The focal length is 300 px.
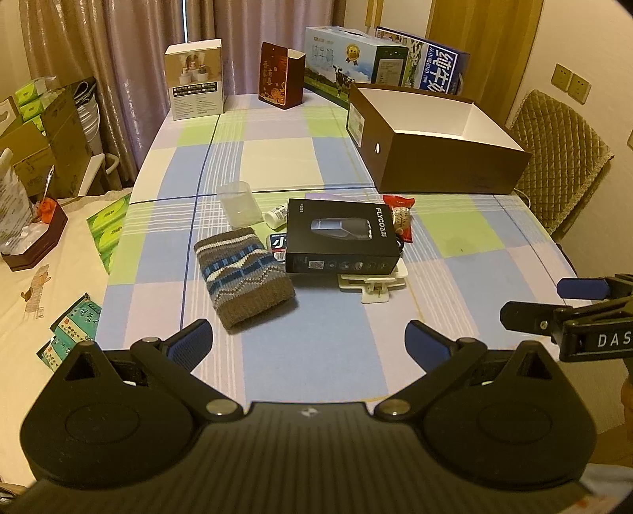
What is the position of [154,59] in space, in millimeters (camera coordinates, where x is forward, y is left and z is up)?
(1158, 816, 1012)

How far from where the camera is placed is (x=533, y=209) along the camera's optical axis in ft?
2.749

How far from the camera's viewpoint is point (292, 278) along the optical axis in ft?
1.222

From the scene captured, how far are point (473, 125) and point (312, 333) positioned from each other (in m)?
0.671

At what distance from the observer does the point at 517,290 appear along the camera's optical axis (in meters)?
0.380

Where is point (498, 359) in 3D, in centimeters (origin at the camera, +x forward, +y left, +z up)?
(7.7, -6.2, -3.5)

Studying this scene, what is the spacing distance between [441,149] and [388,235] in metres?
0.226

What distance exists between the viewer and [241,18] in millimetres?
1126

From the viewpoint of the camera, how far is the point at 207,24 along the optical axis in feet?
3.558

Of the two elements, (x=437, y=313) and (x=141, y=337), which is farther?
(x=437, y=313)

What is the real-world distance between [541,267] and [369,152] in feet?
1.286

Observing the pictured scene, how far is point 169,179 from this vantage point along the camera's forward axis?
19.40 inches

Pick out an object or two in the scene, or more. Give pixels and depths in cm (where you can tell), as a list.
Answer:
- open brown cardboard box (435,146): 43.1 cm
- knitted striped pouch (243,272): 33.4 cm
- white clip (372,283): 34.3 cm
- clear plastic cup (239,203)
- white product box (196,79): 57.5 cm
- red snack packet (403,215): 42.6 cm

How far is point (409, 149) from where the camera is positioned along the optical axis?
0.434 m

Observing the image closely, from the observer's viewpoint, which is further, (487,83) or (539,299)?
(487,83)

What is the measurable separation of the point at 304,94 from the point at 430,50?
389 millimetres

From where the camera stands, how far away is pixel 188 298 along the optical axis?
13.50 inches

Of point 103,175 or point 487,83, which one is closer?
point 487,83
